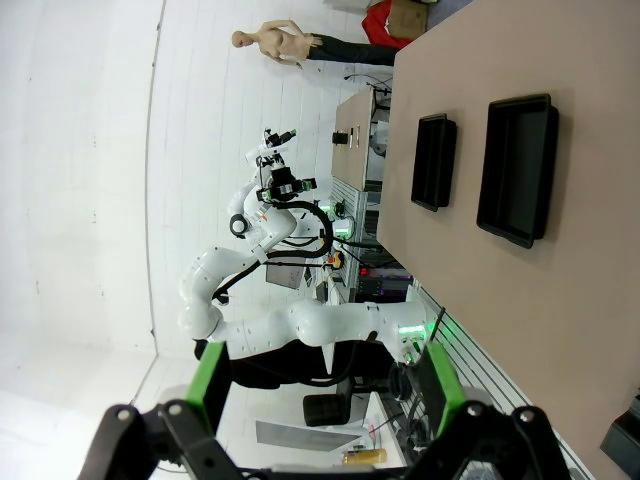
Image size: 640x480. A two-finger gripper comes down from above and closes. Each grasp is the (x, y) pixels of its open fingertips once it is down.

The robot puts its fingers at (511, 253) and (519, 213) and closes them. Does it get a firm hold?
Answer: Yes

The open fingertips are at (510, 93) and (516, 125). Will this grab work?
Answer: Yes

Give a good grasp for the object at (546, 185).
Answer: [[518, 89], [519, 126]]

